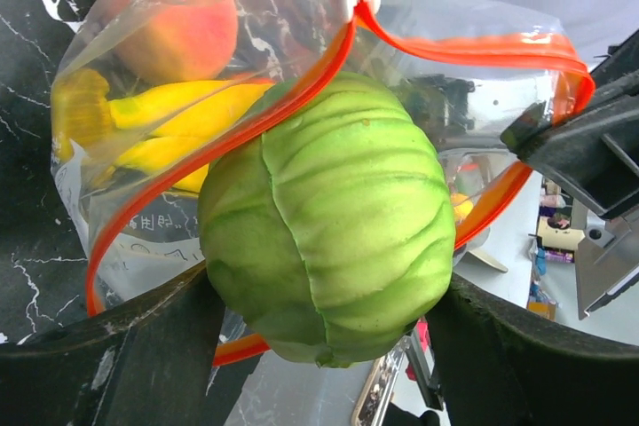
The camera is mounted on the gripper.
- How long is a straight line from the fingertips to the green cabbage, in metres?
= 0.061
